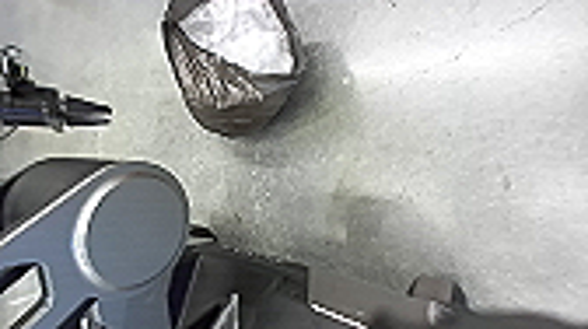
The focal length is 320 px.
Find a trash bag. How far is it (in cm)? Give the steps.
Pixel: (232, 47)
Endpoints: (173, 68), (302, 68)
Size in pixels = 302 - 173 = 129 px
True size ≈ 25.5 cm
Depth = focal length · true size / size in pixels = 320 · 25.5 / 129 = 63.3 cm
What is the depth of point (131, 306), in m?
0.317
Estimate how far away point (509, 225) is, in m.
0.514
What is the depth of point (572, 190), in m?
0.479
